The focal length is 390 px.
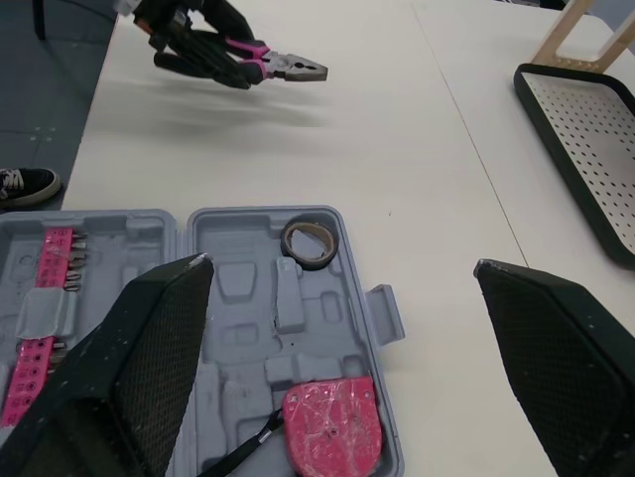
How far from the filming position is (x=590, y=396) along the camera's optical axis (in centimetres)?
6.2

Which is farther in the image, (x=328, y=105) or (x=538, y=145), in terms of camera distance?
(x=538, y=145)

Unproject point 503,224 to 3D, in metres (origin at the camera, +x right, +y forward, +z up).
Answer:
(0.179, 0.375, 0.019)

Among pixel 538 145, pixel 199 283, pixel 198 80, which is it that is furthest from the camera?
pixel 538 145

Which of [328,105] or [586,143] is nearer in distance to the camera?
[328,105]

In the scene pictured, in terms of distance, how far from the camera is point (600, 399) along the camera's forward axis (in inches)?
2.39

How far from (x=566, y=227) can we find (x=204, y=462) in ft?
1.271

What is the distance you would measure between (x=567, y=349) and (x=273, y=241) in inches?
9.74

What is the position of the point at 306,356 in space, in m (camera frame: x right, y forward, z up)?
(-0.008, 0.256, -0.074)

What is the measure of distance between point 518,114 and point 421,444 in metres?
0.409

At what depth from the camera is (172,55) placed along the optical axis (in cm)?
32.6

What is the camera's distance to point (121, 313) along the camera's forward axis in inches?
2.59

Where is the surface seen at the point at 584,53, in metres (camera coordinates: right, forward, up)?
(0.421, 0.605, 0.301)

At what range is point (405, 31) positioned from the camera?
52.0cm

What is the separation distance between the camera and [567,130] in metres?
0.459

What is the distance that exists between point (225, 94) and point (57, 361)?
27.0 centimetres

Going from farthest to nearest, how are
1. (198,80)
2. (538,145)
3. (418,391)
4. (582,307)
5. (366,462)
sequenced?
1. (538,145)
2. (198,80)
3. (418,391)
4. (366,462)
5. (582,307)

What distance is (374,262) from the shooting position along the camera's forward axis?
12.43 inches

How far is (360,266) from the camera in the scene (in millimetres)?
310

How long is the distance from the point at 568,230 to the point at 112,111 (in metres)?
0.452

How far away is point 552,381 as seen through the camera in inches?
2.83

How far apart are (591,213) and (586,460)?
406mm

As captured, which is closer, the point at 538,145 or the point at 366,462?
the point at 366,462
